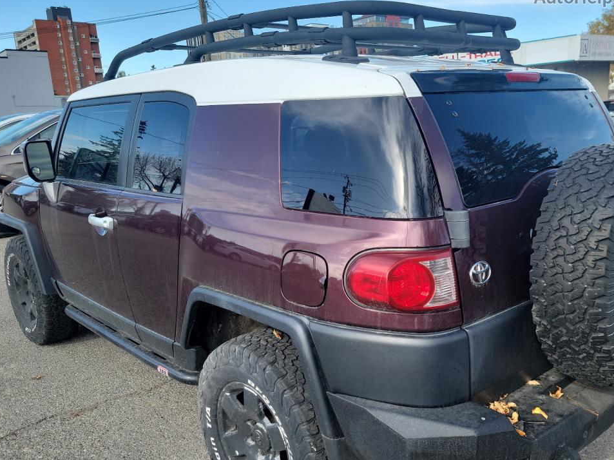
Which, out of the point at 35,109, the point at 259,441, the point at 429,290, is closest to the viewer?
the point at 429,290

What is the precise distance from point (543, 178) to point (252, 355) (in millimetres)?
1351

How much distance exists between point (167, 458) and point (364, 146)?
6.42 feet

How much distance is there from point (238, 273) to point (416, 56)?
1753 millimetres

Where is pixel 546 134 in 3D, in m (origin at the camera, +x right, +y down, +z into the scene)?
(1.04, -0.42, 2.46)

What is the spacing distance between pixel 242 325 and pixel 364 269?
99cm

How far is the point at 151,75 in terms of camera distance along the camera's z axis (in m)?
3.08

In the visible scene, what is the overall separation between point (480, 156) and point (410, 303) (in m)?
0.63

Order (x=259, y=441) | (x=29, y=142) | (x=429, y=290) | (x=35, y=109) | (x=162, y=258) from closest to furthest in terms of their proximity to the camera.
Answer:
(x=429, y=290)
(x=259, y=441)
(x=162, y=258)
(x=29, y=142)
(x=35, y=109)

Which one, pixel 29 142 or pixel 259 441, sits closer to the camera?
pixel 259 441

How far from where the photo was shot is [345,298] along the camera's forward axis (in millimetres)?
1931

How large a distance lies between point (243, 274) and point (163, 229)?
633 millimetres

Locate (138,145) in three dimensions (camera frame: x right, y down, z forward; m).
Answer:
(-0.88, -0.44, 3.02)

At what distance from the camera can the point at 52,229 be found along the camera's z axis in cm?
382

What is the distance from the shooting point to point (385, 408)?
1884 millimetres

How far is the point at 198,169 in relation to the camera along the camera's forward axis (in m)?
2.57

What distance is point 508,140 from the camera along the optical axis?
7.35 ft

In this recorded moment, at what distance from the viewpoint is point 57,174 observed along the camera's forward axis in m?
3.88

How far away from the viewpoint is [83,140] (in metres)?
3.63

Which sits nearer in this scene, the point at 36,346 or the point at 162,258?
the point at 162,258

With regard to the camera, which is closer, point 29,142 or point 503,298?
point 503,298

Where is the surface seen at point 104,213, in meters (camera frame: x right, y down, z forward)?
(-1.10, -0.09, 3.16)

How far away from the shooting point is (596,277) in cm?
187
